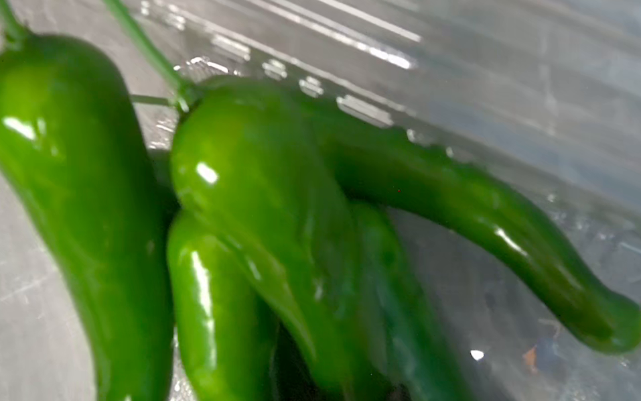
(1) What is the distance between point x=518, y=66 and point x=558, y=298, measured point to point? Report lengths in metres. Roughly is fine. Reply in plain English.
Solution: The 3D distance between point x=518, y=66 and point x=558, y=298 comes to 0.05 m.
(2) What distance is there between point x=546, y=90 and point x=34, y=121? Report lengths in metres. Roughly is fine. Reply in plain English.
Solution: Measured point to point, point x=546, y=90 and point x=34, y=121 are 0.11 m apart.
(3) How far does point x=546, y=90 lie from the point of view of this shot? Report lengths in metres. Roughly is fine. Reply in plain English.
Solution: In this image, the depth of point x=546, y=90 is roughly 0.11 m.
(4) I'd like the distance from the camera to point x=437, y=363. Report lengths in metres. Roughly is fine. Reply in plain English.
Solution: From the lens, point x=437, y=363 is about 0.11 m away.
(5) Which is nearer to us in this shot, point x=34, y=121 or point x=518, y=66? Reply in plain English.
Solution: Of point x=34, y=121 and point x=518, y=66, the lower depth value goes to point x=34, y=121.
